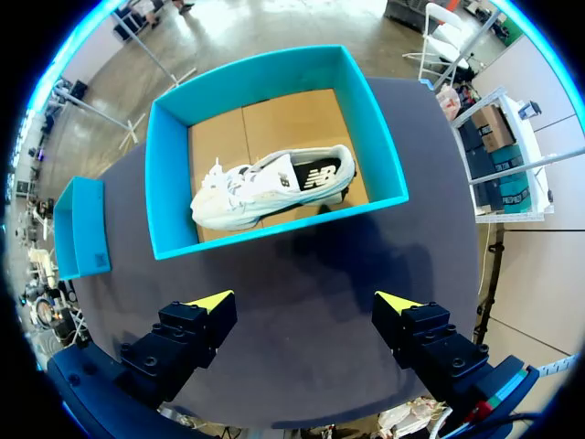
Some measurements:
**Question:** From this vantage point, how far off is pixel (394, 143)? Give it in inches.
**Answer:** Approximately 14.3in.

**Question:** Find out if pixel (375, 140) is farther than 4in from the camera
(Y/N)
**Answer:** Y

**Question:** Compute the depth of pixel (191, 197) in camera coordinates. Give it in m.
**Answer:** Depth: 0.358m.

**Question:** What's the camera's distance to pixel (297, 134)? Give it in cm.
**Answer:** Approximately 35.9cm.

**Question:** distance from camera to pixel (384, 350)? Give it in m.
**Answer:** The camera is 0.361m from pixel (384, 350).

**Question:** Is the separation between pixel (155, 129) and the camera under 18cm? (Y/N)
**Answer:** N

